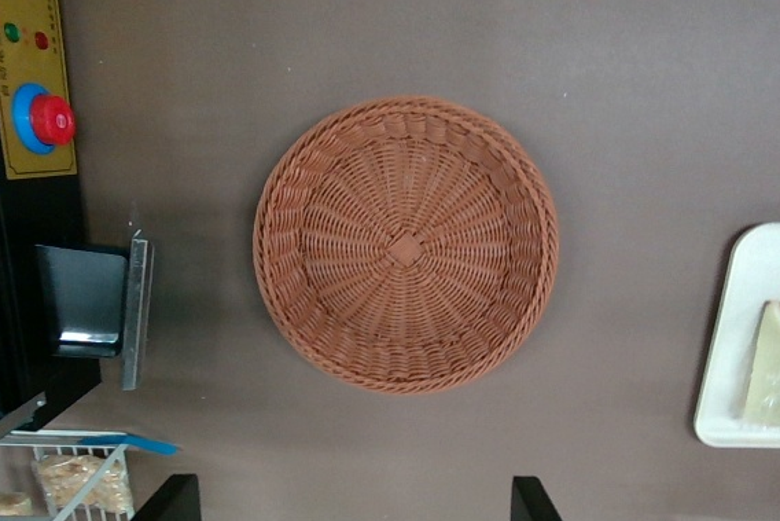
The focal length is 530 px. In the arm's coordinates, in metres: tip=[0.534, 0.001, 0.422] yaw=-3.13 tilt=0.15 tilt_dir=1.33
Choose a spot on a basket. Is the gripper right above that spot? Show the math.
Basket: pixel (407, 245)
Spot straight below the gripper: (399, 243)
Error right in the picture ≈ 0.007 m
Error up in the picture ≈ -0.002 m
Picture right, in the arm's axes = (cos(yaw), sin(yaw)) = (cos(-3.13), sin(-3.13)) = (-1.000, -0.012)
Picture up, in the arm's axes = (-sin(yaw), cos(yaw)) = (0.012, -1.000)
Move = error right × picture right + error up × picture up = 0.007 × (-1.000, -0.012) + (-0.002) × (0.012, -1.000) = (-0.007, 0.002) m
Target = tip + move = (0.534, 0.001) + (-0.007, 0.002) = (0.527, 0.003) m
Length of the move = √((-0.007)² + 0.002²) = 0.007 m
Lined up (within 0.02 m)? 0.007 < 0.02, so yes
